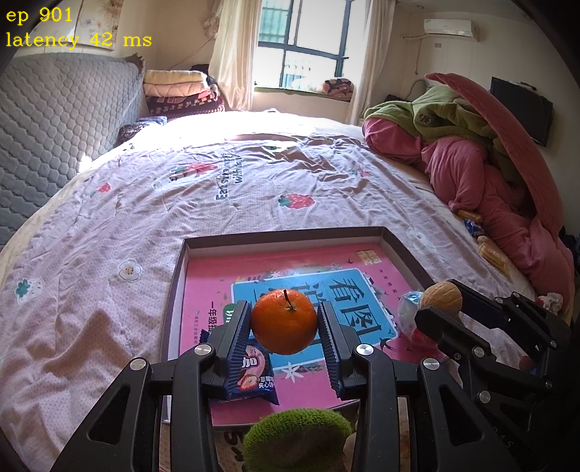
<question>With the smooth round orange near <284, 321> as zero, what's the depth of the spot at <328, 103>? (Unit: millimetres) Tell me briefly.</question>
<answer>Estimated 2357 millimetres.</answer>
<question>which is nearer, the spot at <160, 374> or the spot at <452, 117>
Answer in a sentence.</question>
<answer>Pretty sure it's the spot at <160, 374>.</answer>
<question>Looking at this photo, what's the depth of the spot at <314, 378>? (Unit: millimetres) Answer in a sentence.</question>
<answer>Its depth is about 178 millimetres.</answer>
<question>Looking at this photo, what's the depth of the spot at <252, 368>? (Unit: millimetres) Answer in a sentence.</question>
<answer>Its depth is about 160 millimetres.</answer>
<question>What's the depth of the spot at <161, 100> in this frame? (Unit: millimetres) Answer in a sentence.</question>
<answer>It's 1240 millimetres away.</answer>
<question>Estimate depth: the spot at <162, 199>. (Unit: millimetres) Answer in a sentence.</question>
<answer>It's 383 millimetres away.</answer>
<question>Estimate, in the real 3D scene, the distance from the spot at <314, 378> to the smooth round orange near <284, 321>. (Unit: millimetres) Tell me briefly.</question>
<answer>Around 113 millimetres, point to point.</answer>
